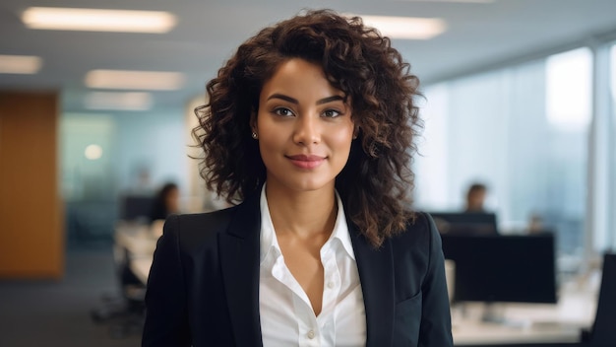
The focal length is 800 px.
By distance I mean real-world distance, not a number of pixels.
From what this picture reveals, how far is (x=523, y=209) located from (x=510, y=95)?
140 cm

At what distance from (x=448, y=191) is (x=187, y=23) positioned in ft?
19.3

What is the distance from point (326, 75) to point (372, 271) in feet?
1.34

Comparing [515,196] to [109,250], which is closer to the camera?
[515,196]

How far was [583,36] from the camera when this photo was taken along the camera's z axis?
7758 millimetres

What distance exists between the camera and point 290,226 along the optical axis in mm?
1694

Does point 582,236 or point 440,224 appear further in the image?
point 582,236

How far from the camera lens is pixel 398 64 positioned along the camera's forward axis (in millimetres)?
1663

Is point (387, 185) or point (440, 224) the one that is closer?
point (387, 185)

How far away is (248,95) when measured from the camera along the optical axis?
5.48 ft

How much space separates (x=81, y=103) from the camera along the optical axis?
15875 mm

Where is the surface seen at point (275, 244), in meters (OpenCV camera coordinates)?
(-0.07, 0.15, 1.65)

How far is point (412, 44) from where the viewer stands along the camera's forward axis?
824 centimetres

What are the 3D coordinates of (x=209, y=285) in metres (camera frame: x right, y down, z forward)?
(-0.20, 0.22, 1.59)

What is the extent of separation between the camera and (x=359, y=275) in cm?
164

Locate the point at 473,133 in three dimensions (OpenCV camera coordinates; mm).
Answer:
(2255, -542, 10859)

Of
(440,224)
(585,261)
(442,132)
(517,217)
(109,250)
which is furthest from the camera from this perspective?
(109,250)

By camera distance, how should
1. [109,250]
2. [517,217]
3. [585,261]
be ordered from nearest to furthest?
[585,261] → [517,217] → [109,250]

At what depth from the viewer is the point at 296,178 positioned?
1567 millimetres

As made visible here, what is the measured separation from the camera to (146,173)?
647 inches

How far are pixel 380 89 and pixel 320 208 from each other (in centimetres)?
28

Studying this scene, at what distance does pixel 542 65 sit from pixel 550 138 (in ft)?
2.71

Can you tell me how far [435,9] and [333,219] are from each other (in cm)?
493
